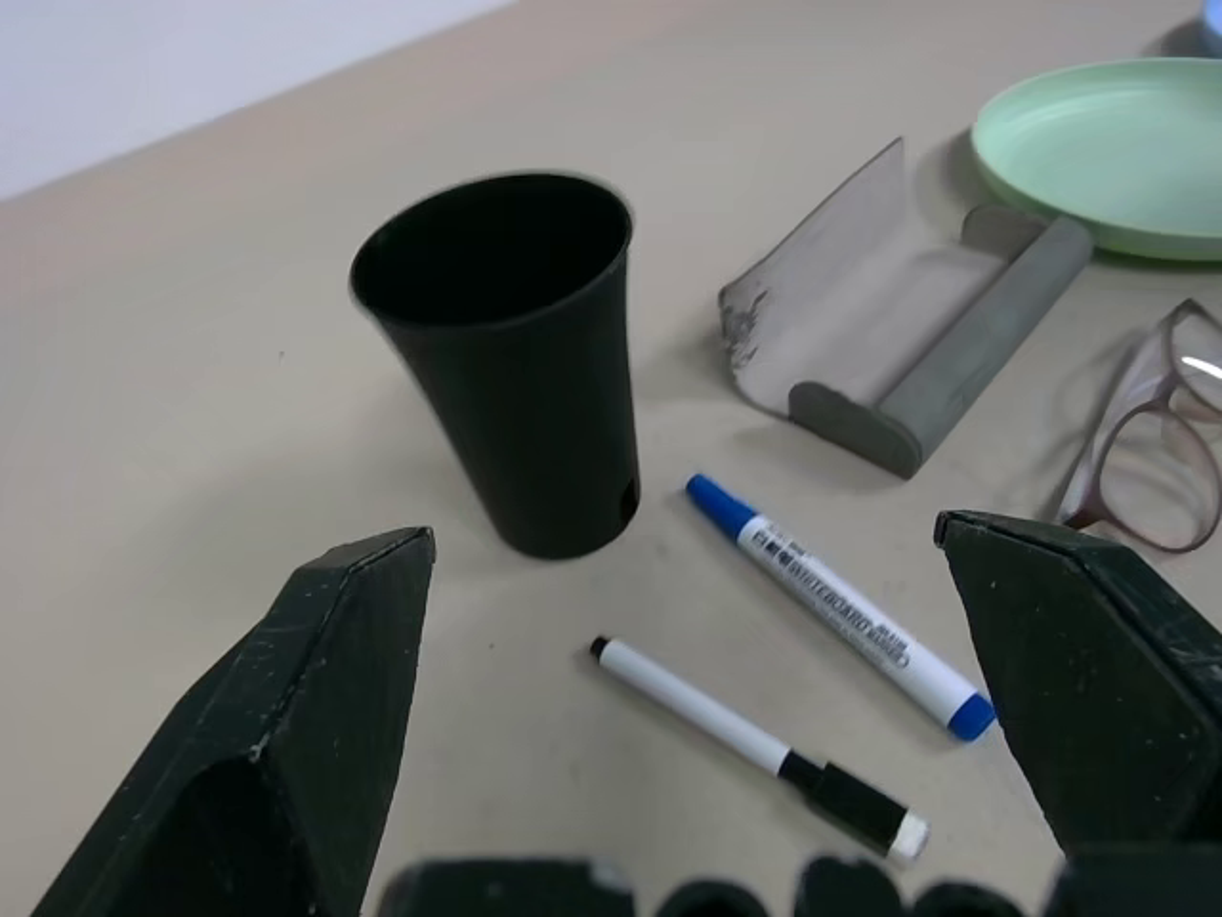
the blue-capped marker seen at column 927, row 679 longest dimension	117 mm
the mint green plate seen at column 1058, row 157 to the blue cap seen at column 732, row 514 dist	269 mm
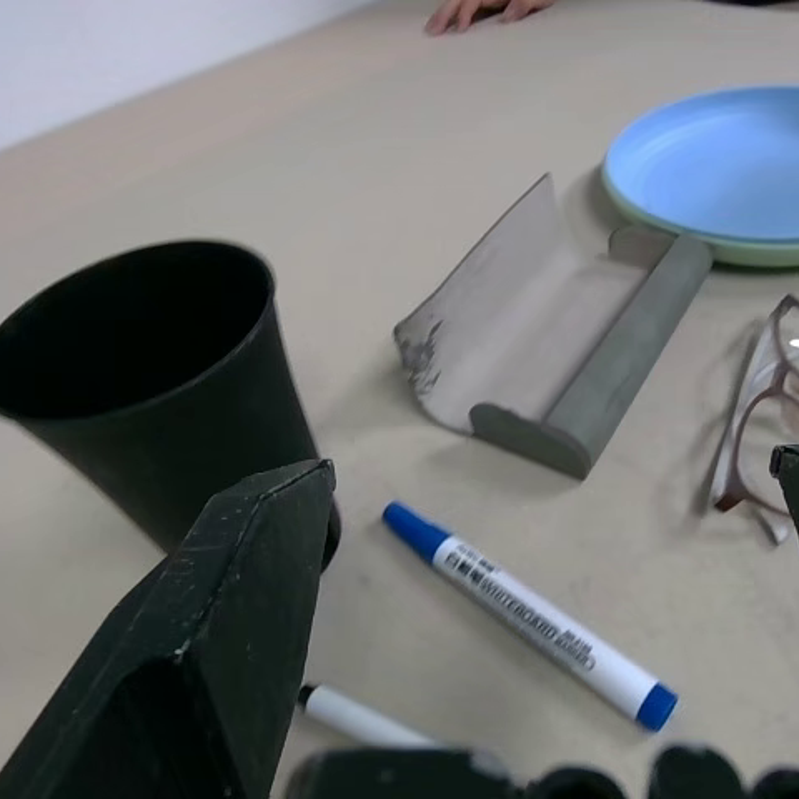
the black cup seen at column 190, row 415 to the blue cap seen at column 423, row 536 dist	100 mm
